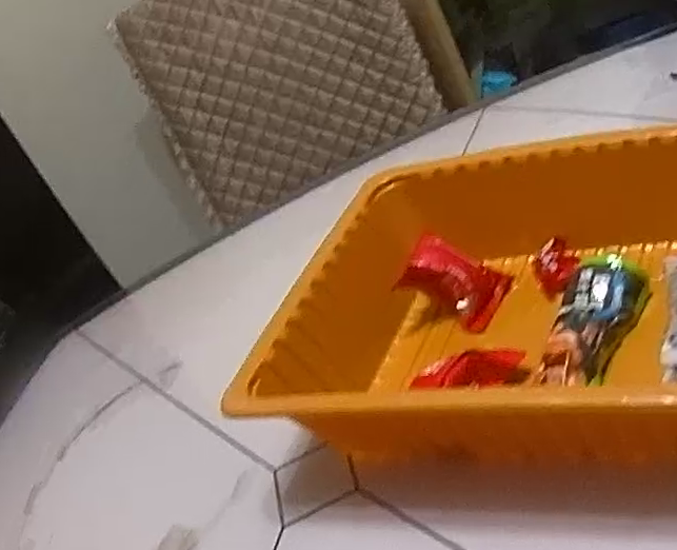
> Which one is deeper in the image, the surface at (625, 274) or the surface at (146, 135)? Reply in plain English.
The surface at (146, 135), it's more distant.
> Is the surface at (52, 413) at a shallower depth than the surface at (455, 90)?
Yes.
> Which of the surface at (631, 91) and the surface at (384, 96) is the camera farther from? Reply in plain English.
I think the surface at (384, 96).
